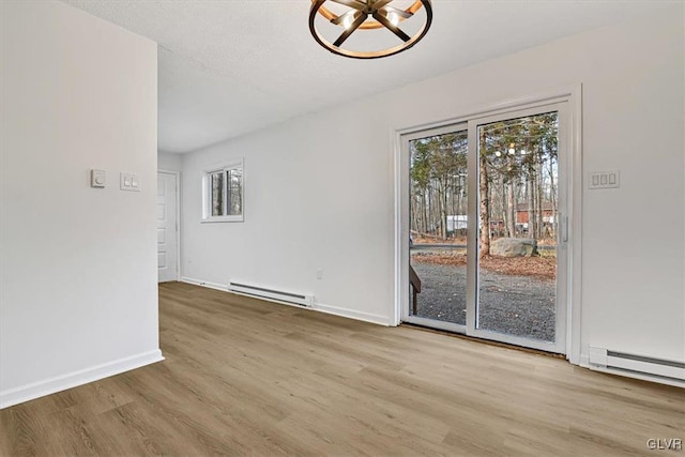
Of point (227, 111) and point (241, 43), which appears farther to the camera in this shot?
point (227, 111)

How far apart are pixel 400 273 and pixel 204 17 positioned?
268cm

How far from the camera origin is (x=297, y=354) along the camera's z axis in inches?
103

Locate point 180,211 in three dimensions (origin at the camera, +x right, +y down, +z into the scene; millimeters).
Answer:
(-3047, -322, 6207)

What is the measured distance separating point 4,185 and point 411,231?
3.02 meters

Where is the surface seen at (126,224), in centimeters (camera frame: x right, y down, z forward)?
(-153, -3, 234)

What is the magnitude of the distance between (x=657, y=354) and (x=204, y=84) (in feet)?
13.8

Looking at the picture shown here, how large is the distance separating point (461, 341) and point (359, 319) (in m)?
1.12

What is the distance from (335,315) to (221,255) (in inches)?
99.8

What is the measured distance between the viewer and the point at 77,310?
211 cm

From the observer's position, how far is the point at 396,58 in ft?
8.93

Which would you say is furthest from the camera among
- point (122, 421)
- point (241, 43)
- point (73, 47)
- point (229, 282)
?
point (229, 282)

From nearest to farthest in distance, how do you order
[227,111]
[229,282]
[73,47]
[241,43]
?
[73,47] < [241,43] < [227,111] < [229,282]

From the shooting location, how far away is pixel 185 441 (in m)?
1.55

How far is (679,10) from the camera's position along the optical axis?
2084 mm

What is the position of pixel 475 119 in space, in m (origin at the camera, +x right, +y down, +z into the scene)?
(1.17, -0.96, 2.90)

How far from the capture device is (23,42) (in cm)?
191

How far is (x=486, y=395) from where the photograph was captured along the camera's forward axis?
197 cm

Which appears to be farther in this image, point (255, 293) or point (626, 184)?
point (255, 293)

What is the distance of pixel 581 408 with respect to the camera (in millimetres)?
1824

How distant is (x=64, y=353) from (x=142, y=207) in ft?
3.41

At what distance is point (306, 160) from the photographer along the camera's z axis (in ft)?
13.5

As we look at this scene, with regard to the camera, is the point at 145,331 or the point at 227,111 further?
the point at 227,111
